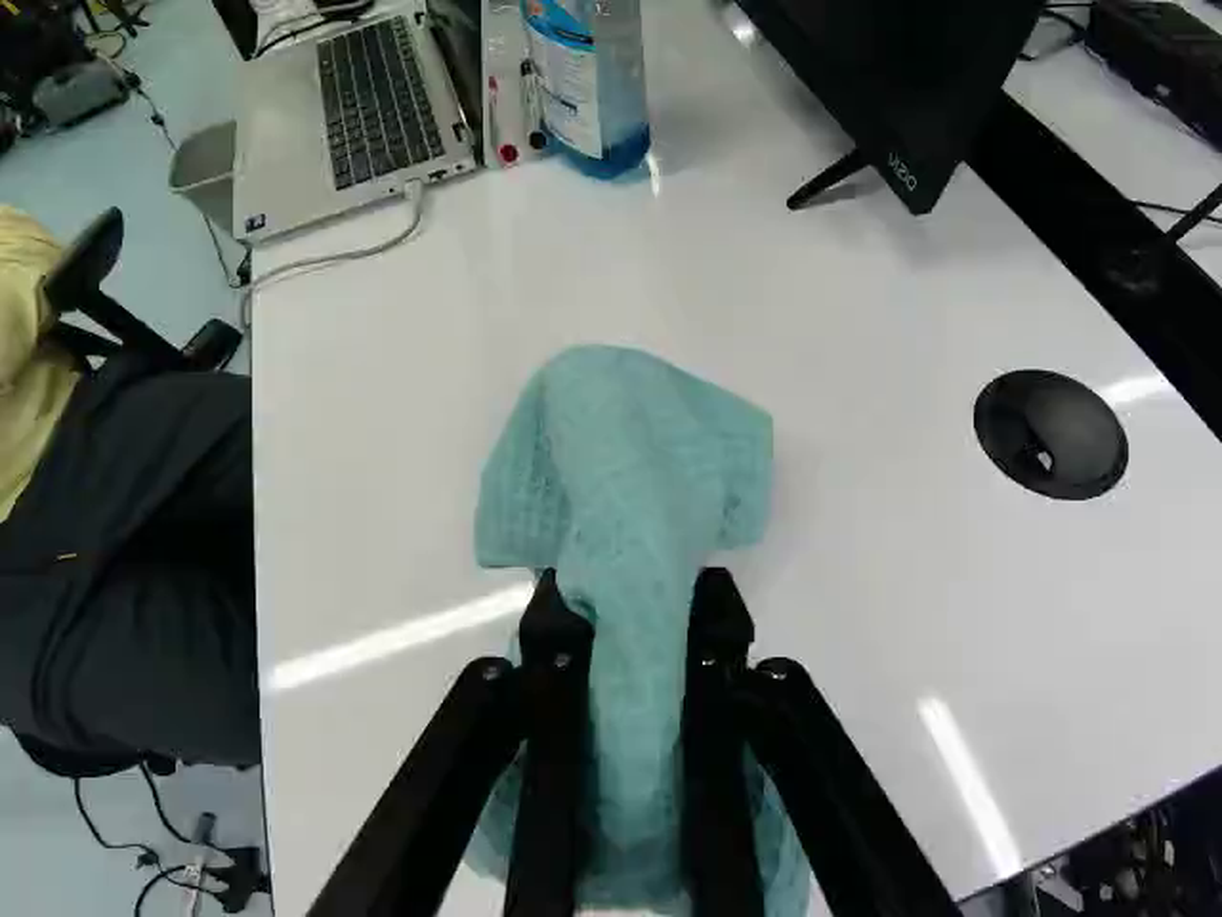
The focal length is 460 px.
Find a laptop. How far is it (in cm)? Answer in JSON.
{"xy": [373, 102], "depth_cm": 44.8}
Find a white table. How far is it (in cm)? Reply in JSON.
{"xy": [380, 478], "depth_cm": 30.6}
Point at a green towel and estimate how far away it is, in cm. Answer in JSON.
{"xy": [642, 449], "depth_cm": 13.5}
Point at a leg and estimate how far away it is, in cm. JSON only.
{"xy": [136, 574], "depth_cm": 49.2}
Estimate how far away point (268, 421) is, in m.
0.33
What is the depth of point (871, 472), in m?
0.28
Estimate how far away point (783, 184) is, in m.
0.38
